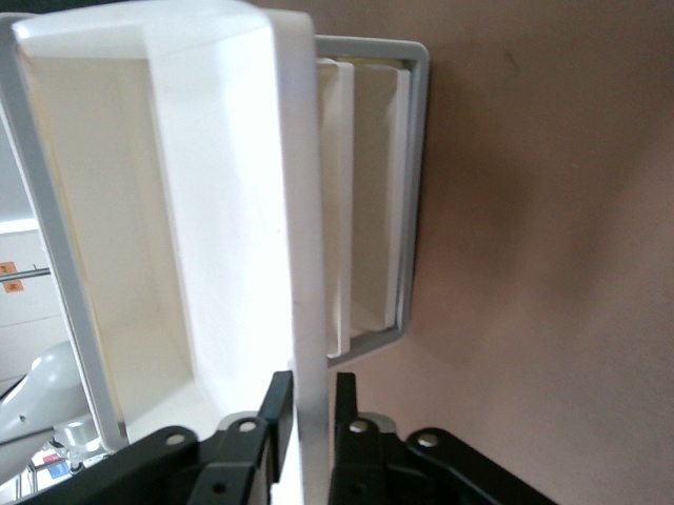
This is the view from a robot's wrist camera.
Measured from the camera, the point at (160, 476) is 10.0 cm away.
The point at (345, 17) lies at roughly 42.6 cm from the camera.
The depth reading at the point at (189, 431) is 11.6 cm.
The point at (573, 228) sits 26.4 cm from the camera.
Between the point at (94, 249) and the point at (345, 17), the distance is 33.6 cm.
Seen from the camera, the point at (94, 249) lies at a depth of 28.4 cm.
